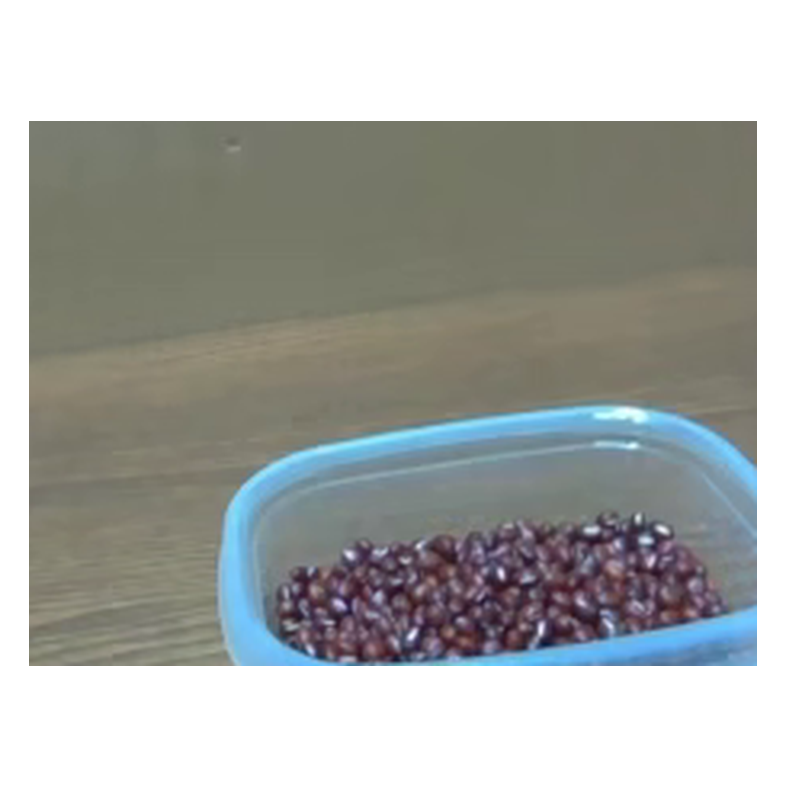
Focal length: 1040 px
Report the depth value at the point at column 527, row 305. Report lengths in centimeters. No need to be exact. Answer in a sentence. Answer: The point at column 527, row 305 sits about 63 centimeters away.
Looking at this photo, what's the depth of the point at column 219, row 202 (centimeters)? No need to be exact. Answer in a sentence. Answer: It's 60 centimeters away.
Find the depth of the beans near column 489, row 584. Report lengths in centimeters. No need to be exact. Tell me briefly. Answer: About 33 centimeters.
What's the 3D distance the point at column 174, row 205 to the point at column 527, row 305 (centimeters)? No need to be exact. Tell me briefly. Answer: Best guess: 21 centimeters.
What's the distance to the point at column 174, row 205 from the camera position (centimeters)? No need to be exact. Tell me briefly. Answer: Depth: 59 centimeters.
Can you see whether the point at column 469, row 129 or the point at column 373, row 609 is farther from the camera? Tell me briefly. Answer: Looks like the point at column 469, row 129.
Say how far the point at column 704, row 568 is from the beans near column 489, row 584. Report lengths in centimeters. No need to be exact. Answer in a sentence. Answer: It's about 7 centimeters.
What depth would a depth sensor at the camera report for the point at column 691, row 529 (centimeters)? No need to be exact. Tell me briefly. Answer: 35 centimeters from the camera.
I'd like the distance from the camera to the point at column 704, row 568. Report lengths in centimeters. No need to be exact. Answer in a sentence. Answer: It's roughly 34 centimeters from the lens.
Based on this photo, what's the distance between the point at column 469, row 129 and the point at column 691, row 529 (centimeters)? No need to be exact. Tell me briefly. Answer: Estimated: 32 centimeters.
